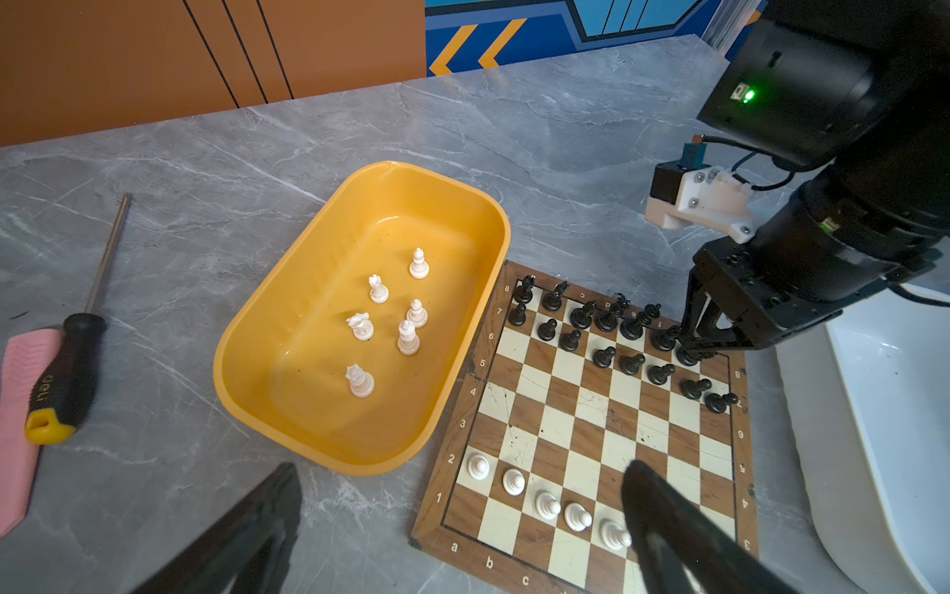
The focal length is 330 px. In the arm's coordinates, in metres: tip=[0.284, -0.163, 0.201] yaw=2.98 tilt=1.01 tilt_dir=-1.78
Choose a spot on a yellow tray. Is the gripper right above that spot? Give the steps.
Yellow tray: pixel (288, 347)
Spot straight below the gripper: (441, 499)
Gap right in the image ≈ -0.137 m
Gap up in the image ≈ 0.110 m
Image right, in the arm's axes = (cos(yaw), sin(yaw)) = (cos(2.98), sin(2.98)) = (-0.987, 0.161)
Image up, in the arm's axes = (-sin(yaw), cos(yaw)) = (-0.161, -0.987)
Move = gap right × image right + gap up × image up = -0.137 × (-0.987, 0.161) + 0.110 × (-0.161, -0.987) = (0.118, -0.131) m
Target = tip + move = (0.284, -0.163) + (0.118, -0.131) = (0.402, -0.294) m
Distance to move = √(0.118² + (-0.131)²) = 0.176 m
Lined up (within 0.02 m)? 0.176 ≥ 0.02, so no
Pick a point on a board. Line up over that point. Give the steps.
Board: pixel (555, 417)
Spot straight below the gripper: (441, 499)
Gap right in the image ≈ 0.093 m
Gap up in the image ≈ 0.054 m
Image right, in the arm's axes = (cos(yaw), sin(yaw)) = (cos(2.98), sin(2.98)) = (-0.987, 0.161)
Image up, in the arm's axes = (-sin(yaw), cos(yaw)) = (-0.161, -0.987)
Move = gap right × image right + gap up × image up = 0.093 × (-0.987, 0.161) + 0.054 × (-0.161, -0.987) = (-0.100, -0.038) m
Target = tip + move = (0.284, -0.163) + (-0.100, -0.038) = (0.184, -0.201) m
Distance to move = √((-0.100)² + (-0.038)²) = 0.107 m
Lined up to begin with (within 0.02 m)? 0.107 ≥ 0.02, so no
